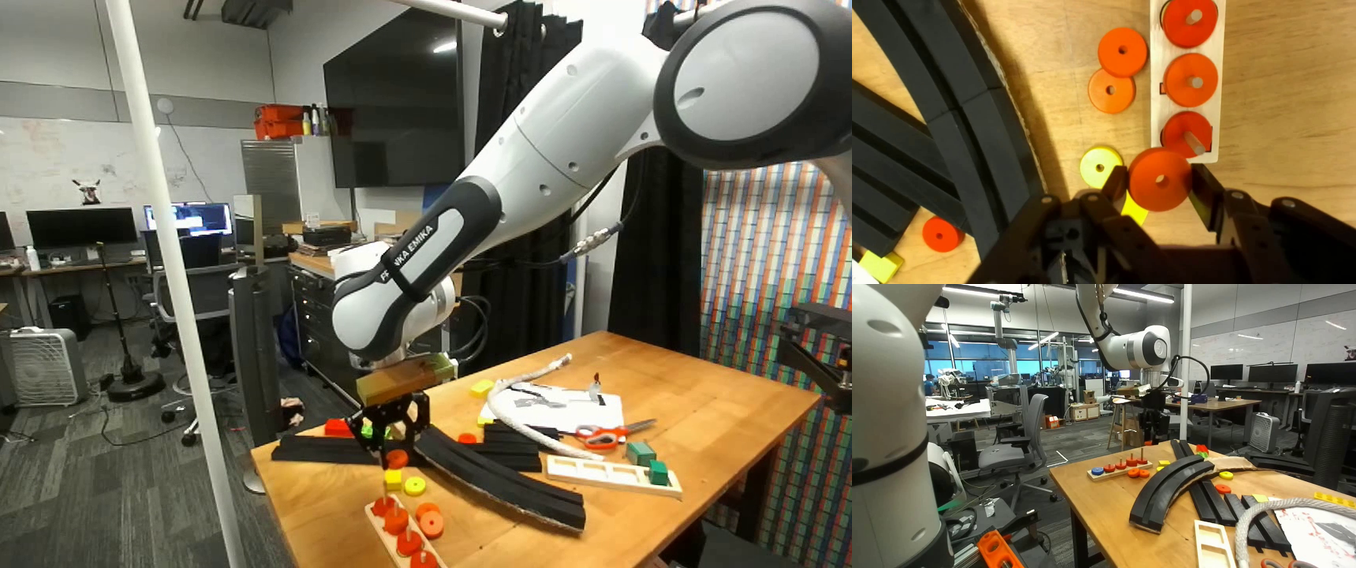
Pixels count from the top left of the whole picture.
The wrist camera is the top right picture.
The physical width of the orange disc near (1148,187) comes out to 1.3 inches.
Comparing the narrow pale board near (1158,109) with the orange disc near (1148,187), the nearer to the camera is the orange disc.
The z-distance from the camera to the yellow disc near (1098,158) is 9.6 inches.
